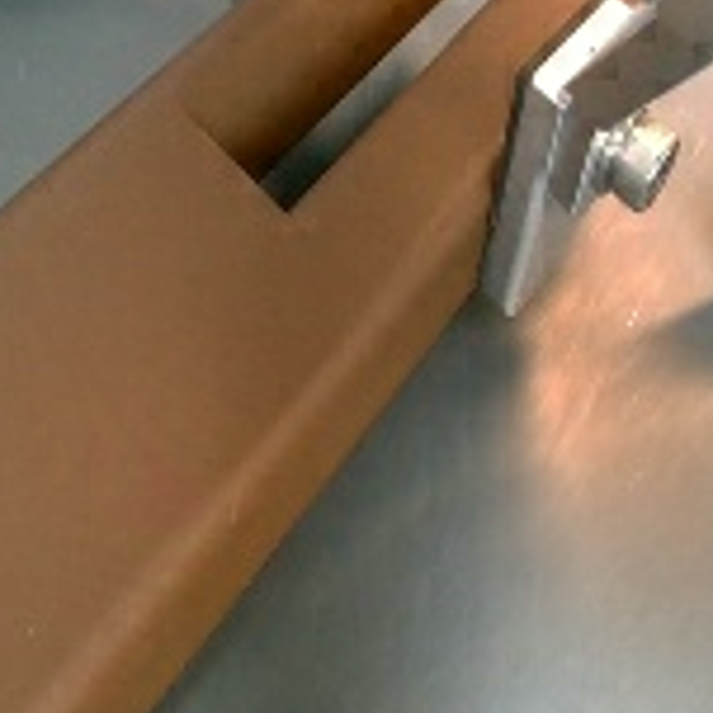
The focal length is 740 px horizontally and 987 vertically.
(1) For this image, determine the depth of the surface at [389, 54]. Report lengths in meters. A rough figure will do.
Solution: Maybe 0.18 m.
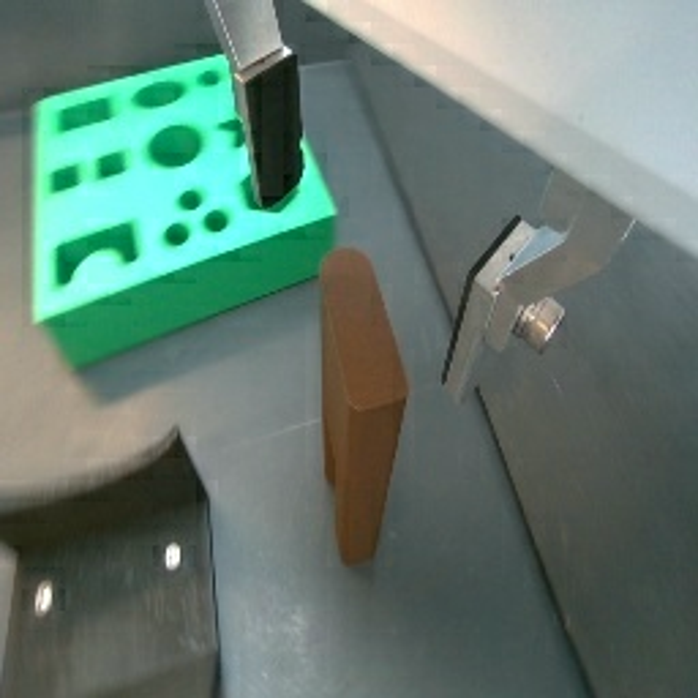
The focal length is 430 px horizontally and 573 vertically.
(2) For this image, determine the depth of the surface at [459, 628]. Report lengths in meters. A rough figure will do.
Solution: Maybe 0.26 m.
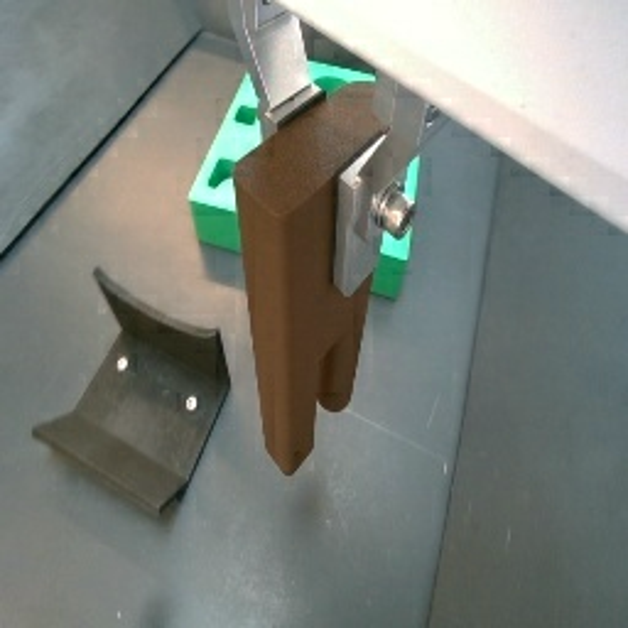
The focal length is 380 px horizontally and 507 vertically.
(3) For this image, determine the depth of the surface at [33, 246]. Report lengths in meters. A rough figure will do.
Solution: Maybe 0.43 m.
